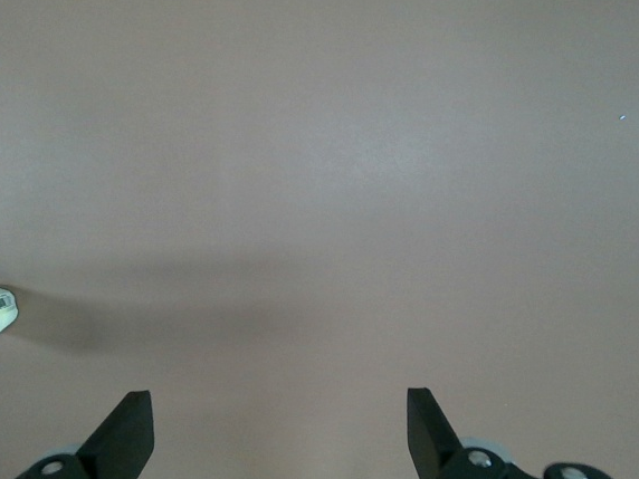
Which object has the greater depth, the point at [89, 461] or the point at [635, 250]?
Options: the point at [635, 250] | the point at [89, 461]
the point at [635, 250]
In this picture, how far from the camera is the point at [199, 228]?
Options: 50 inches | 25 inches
25 inches
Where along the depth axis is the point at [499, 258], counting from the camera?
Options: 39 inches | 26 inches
26 inches
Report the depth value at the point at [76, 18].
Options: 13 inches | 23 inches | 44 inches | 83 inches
23 inches
